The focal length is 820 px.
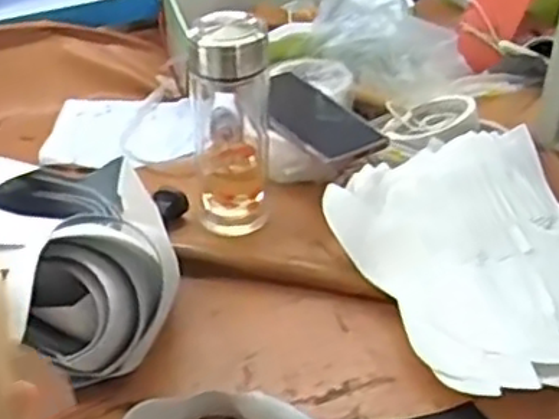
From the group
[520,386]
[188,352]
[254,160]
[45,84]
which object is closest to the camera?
[520,386]

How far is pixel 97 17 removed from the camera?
3.397 feet

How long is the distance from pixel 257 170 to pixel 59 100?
13.67 inches

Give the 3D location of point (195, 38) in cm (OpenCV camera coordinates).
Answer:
(-6.9, -14.0, 66.3)

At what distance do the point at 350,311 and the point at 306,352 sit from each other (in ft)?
0.178

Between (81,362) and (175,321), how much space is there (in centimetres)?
10.5

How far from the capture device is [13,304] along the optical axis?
58.3 centimetres

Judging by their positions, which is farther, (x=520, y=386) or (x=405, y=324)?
(x=405, y=324)

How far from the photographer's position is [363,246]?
68.5 centimetres

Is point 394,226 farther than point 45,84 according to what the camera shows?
No

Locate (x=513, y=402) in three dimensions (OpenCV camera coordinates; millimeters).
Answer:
(169, 140, 609)

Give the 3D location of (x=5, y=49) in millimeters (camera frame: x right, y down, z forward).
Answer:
(-332, -193, 966)

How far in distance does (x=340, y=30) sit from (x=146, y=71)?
262mm

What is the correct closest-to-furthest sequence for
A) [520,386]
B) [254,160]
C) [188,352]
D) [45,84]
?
[520,386], [188,352], [254,160], [45,84]

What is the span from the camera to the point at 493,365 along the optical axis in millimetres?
608

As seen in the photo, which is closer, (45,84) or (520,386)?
(520,386)

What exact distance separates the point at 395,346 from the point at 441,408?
0.206ft

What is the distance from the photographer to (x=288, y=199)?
801mm

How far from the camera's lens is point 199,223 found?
0.789 m

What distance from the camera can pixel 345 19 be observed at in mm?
886

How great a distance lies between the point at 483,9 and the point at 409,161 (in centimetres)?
38.0

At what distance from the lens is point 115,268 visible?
587 mm

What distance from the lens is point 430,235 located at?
0.717 metres
